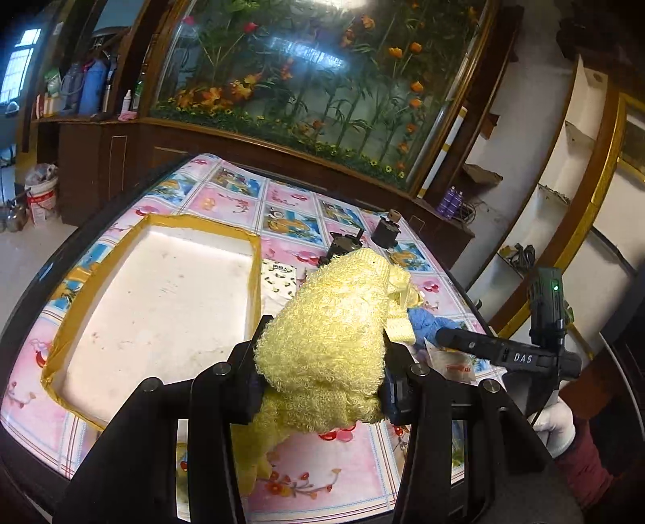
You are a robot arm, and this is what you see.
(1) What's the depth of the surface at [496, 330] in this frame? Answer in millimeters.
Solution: ~1154 millimeters.
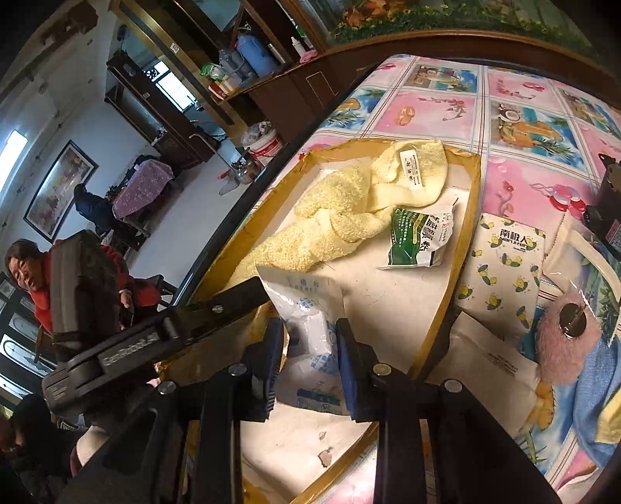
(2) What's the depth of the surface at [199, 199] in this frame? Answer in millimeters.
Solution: ~2434 millimeters.
